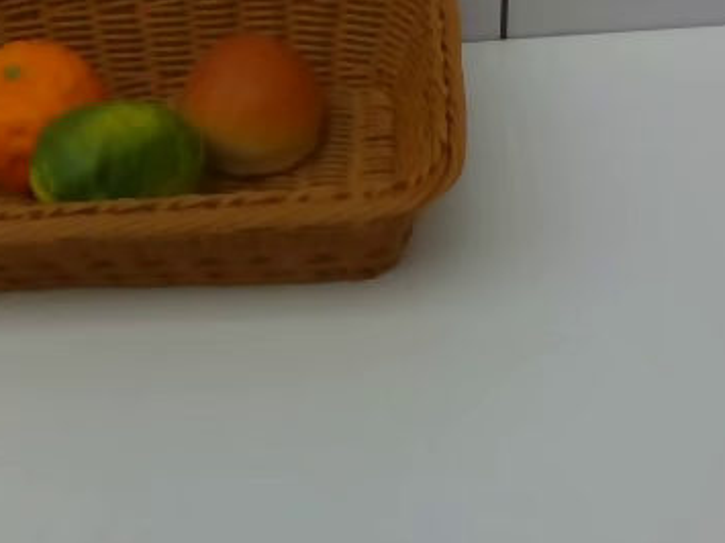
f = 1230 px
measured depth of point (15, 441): 455 millimeters
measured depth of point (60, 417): 463 millimeters
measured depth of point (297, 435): 450 millimeters
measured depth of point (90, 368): 482 millimeters
